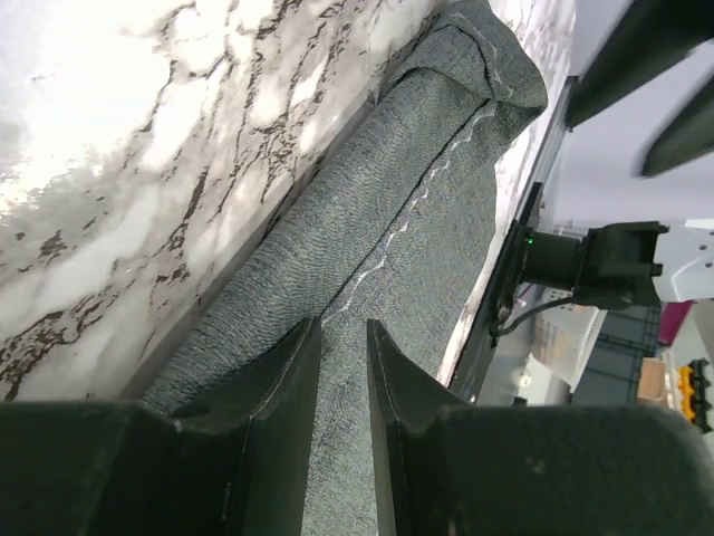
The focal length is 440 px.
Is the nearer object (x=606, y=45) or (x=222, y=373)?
(x=222, y=373)

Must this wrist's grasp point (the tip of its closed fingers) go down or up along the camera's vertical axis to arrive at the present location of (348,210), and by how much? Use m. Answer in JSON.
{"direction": "up", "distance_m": 0.040}

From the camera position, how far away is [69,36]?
2.85 inches

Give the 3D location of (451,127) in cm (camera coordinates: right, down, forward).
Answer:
(4.4, -6.9, 20.8)

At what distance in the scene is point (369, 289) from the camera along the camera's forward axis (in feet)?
0.573

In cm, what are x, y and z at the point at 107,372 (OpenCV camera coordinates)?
(-5.4, 2.1, 9.2)

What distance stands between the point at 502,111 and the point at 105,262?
0.706 feet

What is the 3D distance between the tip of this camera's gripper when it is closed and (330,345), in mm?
12

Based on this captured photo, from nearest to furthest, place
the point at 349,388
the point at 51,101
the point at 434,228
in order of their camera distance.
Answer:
1. the point at 51,101
2. the point at 349,388
3. the point at 434,228

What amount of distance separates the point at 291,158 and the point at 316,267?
0.112ft

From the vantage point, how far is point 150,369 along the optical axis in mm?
102

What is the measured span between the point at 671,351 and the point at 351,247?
2748 mm

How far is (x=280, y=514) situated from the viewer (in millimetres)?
83

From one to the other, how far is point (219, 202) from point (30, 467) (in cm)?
8.5

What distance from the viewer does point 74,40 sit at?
73 millimetres

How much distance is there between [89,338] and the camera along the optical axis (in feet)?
0.286

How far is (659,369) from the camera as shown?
2.251 metres

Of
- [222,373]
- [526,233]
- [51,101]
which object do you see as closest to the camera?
[51,101]

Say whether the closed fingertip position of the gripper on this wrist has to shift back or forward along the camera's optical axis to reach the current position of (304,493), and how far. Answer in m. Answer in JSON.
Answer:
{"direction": "back", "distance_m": 0.034}

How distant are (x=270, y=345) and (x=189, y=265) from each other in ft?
0.109

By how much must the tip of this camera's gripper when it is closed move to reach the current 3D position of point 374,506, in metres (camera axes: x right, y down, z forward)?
(0.013, 0.096, 0.065)

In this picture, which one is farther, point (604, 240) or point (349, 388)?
point (604, 240)

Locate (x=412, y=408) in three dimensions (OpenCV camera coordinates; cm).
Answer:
(0.9, 2.3, 7.5)

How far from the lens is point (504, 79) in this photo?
0.200m

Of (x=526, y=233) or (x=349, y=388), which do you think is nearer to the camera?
(x=349, y=388)

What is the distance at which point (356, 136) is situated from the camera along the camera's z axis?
0.153 m

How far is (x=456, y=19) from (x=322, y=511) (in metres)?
0.211
